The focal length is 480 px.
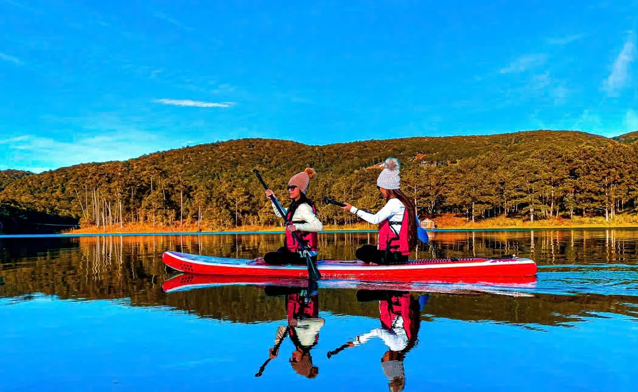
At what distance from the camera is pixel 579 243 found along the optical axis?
27.6 meters

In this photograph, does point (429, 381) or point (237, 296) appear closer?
point (429, 381)

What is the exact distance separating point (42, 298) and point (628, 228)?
61.0 m

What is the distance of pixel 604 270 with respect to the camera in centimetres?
1360

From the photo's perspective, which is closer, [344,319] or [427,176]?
[344,319]

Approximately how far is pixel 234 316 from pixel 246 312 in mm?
349

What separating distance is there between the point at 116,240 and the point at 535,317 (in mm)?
47397

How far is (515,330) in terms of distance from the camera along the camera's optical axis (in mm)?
7055

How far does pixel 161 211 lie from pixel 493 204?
52.5 m

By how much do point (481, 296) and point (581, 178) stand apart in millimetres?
66027

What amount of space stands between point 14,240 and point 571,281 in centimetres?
5676

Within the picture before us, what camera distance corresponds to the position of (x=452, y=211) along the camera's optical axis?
79.2 meters

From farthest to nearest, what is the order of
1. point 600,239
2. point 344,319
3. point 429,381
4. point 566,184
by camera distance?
1. point 566,184
2. point 600,239
3. point 344,319
4. point 429,381

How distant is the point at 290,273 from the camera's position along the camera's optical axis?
13164 millimetres

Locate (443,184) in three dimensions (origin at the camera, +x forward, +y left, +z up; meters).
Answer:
(75.06, -19.46, 1.81)

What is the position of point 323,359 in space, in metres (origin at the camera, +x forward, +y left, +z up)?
(5.85, -0.06, -1.99)

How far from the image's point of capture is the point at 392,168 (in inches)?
440

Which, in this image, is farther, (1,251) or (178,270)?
(1,251)

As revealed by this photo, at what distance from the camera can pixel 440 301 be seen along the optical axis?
31.1ft

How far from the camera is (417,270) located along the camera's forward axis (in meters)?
12.0

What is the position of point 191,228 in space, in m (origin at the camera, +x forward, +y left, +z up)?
(77.31, 20.54, -5.20)

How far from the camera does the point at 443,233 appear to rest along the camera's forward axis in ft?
171

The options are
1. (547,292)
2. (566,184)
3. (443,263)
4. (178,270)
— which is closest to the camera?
(547,292)
